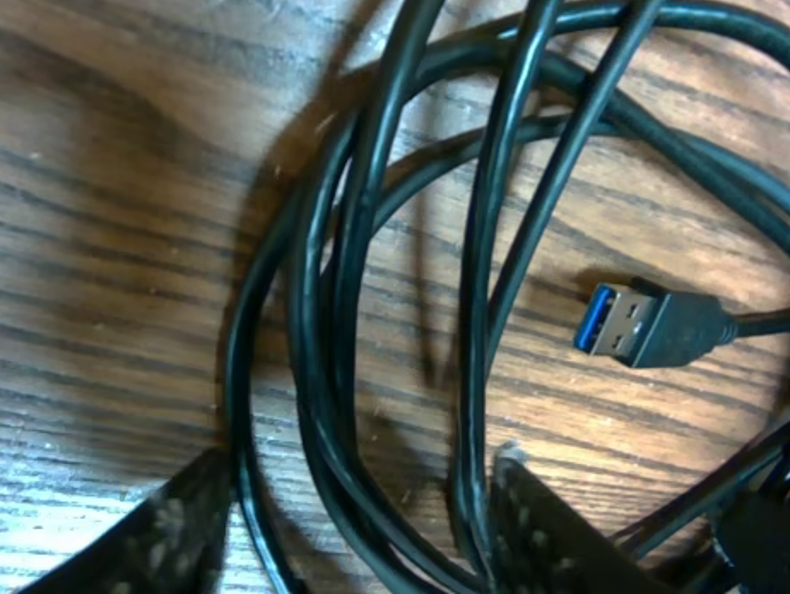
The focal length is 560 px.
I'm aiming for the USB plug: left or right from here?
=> right
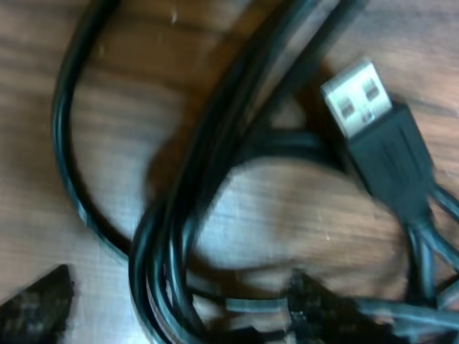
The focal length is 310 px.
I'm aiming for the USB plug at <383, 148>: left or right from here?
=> right
